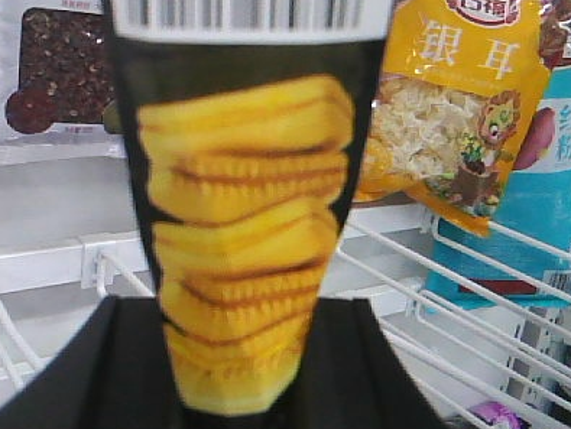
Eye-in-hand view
Q1. Tell me the distance between the camera and the surface at [412, 403]. [centimeters] Roughly is fine.
A1. 9

Q2. Check whether the distance from the camera to the surface at [294, 373] is below 17 cm.
A2. yep

Q3. In this image, which is closer: the surface at [213, 325] or the surface at [541, 282]?
A3. surface at [213, 325]

Q4. Tell me by how much the surface at [114, 318] is farther from the camera than the surface at [353, 3]. [centimeters] Roughly is fine.
A4. 3

Q5. Kindly provide the distance between the surface at [114, 318] and the surface at [412, 403]. [centimeters] Roughly is fine.
A5. 4

